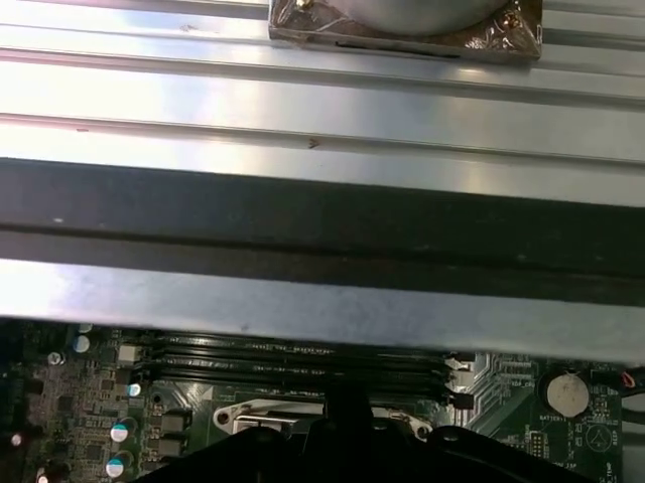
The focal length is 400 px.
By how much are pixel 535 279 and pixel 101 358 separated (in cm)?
19.9

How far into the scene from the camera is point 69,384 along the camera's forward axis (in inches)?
7.37

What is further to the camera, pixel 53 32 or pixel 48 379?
pixel 53 32

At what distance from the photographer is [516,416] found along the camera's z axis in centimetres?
18.9

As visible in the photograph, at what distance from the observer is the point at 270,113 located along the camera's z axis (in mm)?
234

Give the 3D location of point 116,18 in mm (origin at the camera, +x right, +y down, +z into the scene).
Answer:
(-123, -137, 238)

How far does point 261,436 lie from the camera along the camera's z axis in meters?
0.103

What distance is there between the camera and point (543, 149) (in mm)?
235

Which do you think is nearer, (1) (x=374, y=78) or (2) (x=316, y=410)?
(2) (x=316, y=410)

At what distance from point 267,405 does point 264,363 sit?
0.019m

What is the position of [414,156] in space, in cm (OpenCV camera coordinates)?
(5.5, -5.2, 23.4)

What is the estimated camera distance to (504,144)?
9.24 inches

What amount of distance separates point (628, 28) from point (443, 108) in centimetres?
13.1

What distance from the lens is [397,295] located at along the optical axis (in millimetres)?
47

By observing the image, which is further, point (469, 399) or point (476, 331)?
point (469, 399)

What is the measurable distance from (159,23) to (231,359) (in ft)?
0.664

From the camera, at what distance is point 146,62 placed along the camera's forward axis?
0.236 metres
